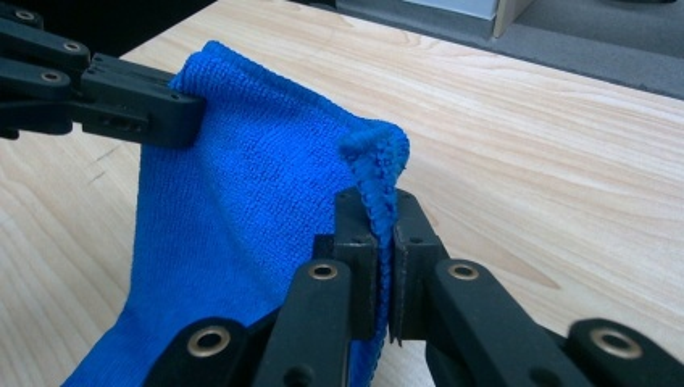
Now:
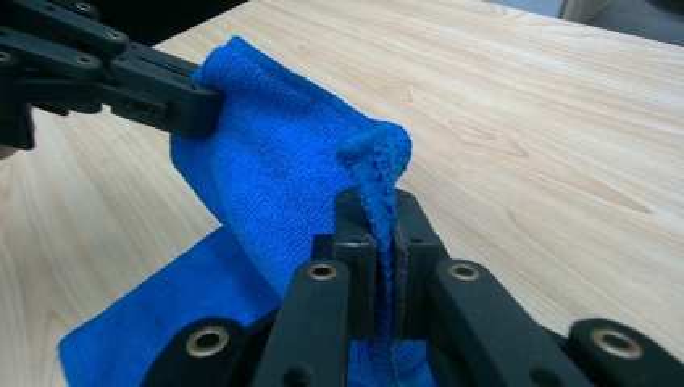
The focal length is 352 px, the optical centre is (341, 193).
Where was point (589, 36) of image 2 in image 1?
[501, 67]
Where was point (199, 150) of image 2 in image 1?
moved
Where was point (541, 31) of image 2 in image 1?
[453, 63]
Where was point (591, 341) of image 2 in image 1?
on the gripper
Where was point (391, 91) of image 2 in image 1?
hidden
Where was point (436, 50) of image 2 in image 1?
[346, 93]
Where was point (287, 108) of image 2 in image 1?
moved
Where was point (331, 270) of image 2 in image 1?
on the gripper
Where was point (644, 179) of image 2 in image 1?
[552, 245]
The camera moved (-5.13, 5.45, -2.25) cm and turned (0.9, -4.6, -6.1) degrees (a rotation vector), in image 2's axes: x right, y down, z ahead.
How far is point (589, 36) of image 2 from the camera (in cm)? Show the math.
Match in image 1: (501, 67)
Lens distortion: small
Corrected for the turn = (501, 67) rotated by (-0.9, 4.6, 6.1) degrees = (548, 88)
Shift in y = 88 - 36 = 52 px
Pixels from centre = 88 - 193 = -105 px
Depth = (focal length * move down - pixels from centre * move ahead) / shift = (352 * 5.45 - (-105) * (-2.25)) / 52 = (1918.4 - 236.25) / 52 = 1682.15 / 52 = 32.3 cm
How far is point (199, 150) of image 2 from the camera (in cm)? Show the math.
Match in image 1: it moved, so can't triangulate
Depth by eye ~ 14.7 cm
